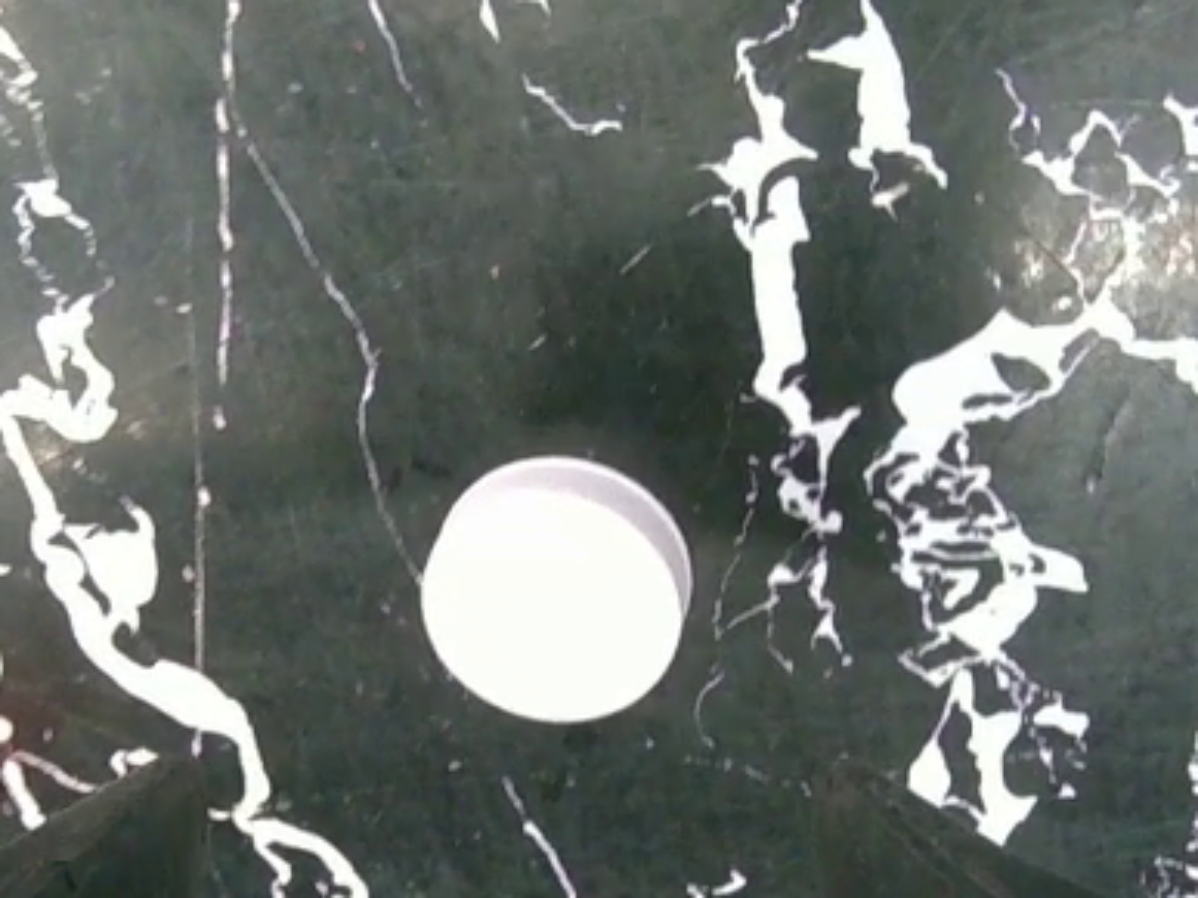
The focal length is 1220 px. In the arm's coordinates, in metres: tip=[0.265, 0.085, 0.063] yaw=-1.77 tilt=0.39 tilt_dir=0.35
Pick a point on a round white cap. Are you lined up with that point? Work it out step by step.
Round white cap: at (558, 589)
Spot straight below the gripper: (558, 636)
Offset right in the picture ≈ 0.000 m
Offset up in the picture ≈ 0.008 m
Picture right, in the arm's axes = (cos(yaw), sin(yaw)) = (cos(-1.77), sin(-1.77)) = (-0.198, -0.980)
Picture up, in the arm's axes = (-sin(yaw), cos(yaw)) = (0.980, -0.198)
Move = offset right × picture right + offset up × picture up = 0.000 × (-0.198, -0.980) + 0.008 × (0.980, -0.198) = (0.008, -0.002) m
New position = tip + move = (0.265, 0.085) + (0.008, -0.002) = (0.273, 0.083) m
Distance to move = √(0.008² + (-0.002)²) = 0.008 m
Lined up (within 0.02 m)? 0.008 < 0.02, so yes
